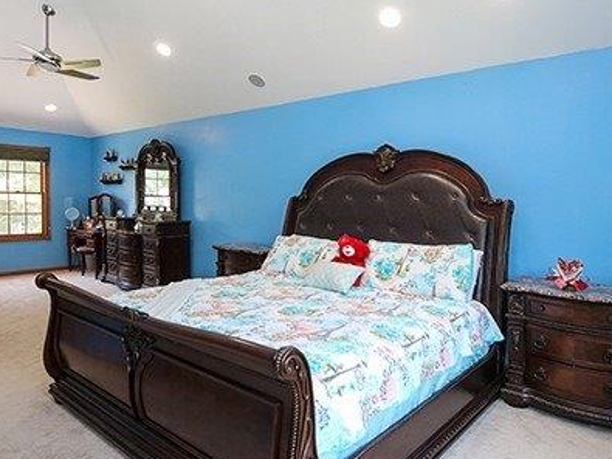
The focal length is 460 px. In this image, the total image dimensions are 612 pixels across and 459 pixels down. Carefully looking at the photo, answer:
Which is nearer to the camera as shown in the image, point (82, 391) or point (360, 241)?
point (82, 391)

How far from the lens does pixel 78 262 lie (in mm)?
8219

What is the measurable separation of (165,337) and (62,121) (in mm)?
6862

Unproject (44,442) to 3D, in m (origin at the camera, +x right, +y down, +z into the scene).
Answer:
(-1.48, 1.20, 2.53)

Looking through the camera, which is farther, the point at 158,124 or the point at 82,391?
the point at 158,124

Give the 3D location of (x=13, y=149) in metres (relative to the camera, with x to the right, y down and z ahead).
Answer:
(-5.02, -1.37, 7.50)

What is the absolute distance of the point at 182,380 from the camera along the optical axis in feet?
7.00

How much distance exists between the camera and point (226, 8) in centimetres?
397

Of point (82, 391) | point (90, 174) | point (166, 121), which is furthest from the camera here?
point (90, 174)

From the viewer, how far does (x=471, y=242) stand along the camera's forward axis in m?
3.60

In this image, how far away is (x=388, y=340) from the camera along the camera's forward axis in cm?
228

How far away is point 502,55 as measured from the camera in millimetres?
3595

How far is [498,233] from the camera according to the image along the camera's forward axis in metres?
3.56

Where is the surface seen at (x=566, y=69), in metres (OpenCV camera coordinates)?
(1.86, -1.16, 3.43)

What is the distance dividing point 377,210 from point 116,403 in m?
2.54

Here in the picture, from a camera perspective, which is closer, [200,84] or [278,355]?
[278,355]

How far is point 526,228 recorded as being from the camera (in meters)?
3.65

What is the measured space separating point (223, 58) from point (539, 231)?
10.9 ft

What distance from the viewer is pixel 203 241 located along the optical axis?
6.23m

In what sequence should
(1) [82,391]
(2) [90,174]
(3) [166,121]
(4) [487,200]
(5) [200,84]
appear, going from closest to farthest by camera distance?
1. (1) [82,391]
2. (4) [487,200]
3. (5) [200,84]
4. (3) [166,121]
5. (2) [90,174]

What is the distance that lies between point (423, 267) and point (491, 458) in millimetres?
1261

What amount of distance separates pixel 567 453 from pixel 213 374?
2.04 meters

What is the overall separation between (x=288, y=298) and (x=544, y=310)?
5.43 ft
